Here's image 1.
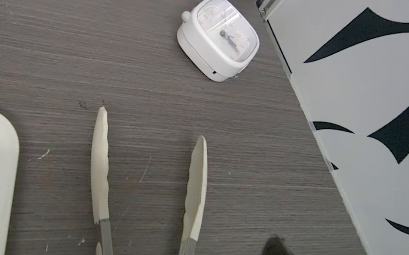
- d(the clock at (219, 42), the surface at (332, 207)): 8 inches.
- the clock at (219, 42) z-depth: 14 inches.
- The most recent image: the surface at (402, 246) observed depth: 16 inches.
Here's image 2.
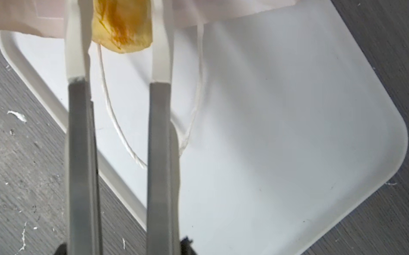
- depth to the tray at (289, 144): 11 inches.
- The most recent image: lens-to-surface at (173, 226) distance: 3 inches.
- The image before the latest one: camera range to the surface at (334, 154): 19 inches.
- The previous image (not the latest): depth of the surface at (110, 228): 8 inches.
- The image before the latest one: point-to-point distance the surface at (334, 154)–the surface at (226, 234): 10 inches.
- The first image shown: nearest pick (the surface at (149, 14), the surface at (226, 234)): The surface at (226, 234).
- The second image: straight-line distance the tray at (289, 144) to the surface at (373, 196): 4 inches.
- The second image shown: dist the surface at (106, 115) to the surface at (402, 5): 11 inches.
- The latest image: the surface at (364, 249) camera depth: 13 inches.
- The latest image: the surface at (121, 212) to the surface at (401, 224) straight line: 10 inches.
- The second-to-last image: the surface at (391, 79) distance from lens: 17 inches.
